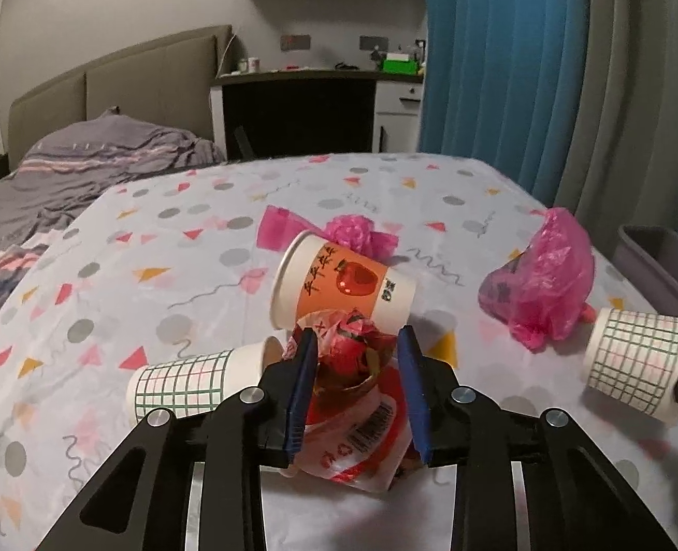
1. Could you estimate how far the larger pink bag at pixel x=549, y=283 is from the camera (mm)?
approx. 172 mm
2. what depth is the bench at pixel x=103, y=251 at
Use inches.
approx. 12.1 in
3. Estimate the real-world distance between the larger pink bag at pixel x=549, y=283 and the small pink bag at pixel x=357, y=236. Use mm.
approx. 148 mm
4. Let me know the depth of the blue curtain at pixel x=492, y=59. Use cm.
approx. 65.8 cm
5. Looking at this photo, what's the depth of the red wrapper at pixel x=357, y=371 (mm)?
approx. 117 mm
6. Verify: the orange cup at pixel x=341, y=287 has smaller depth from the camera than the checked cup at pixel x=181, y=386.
no
